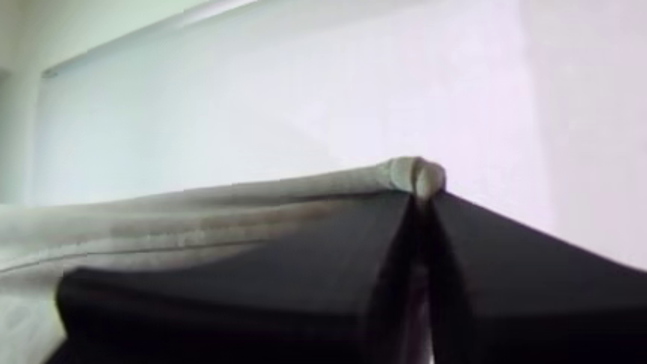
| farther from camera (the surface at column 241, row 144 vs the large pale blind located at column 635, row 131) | surface at column 241, row 144 |
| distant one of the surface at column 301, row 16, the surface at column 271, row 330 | surface at column 301, row 16 |
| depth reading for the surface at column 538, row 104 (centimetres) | 62.4 |
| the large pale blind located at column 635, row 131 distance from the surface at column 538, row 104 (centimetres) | 13.5 |
